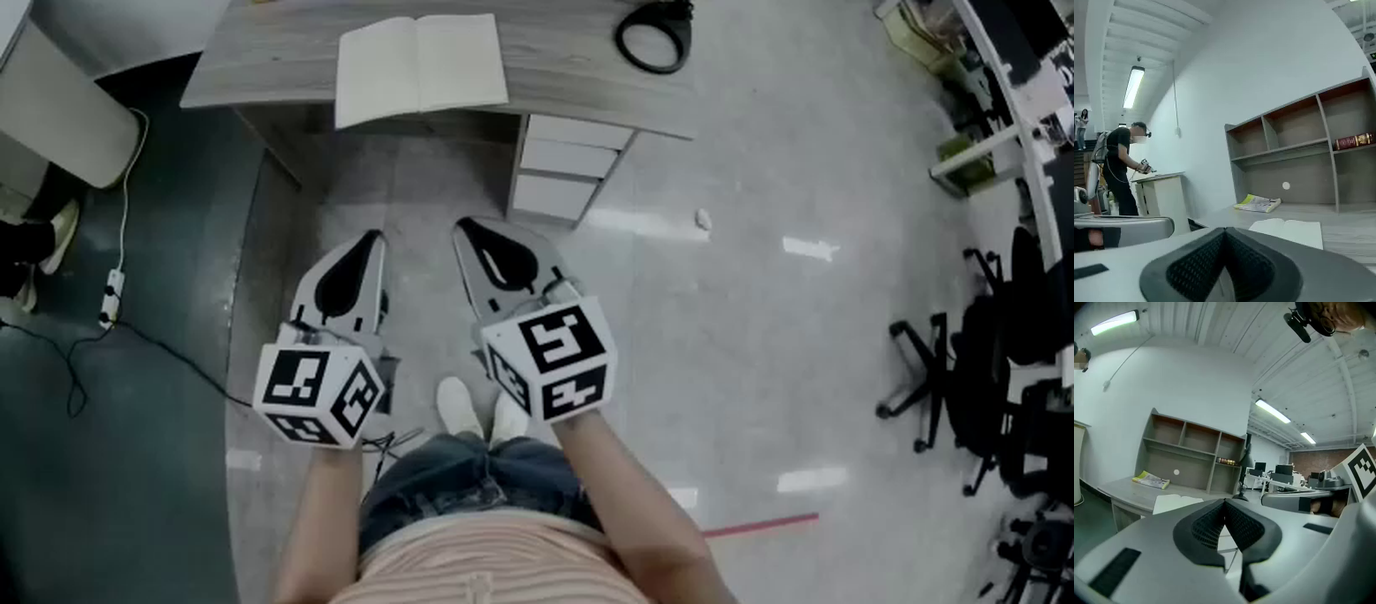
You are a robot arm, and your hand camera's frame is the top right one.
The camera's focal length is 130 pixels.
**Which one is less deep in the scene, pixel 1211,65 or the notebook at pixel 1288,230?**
That's the notebook at pixel 1288,230.

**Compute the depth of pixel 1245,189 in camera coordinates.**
I'd say 38.8 inches.

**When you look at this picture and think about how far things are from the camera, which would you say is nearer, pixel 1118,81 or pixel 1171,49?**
That would be pixel 1171,49.

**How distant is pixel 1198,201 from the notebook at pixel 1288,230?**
Just about 51.8 inches.

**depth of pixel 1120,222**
Pixel 1120,222 sits about 3.5 inches away.

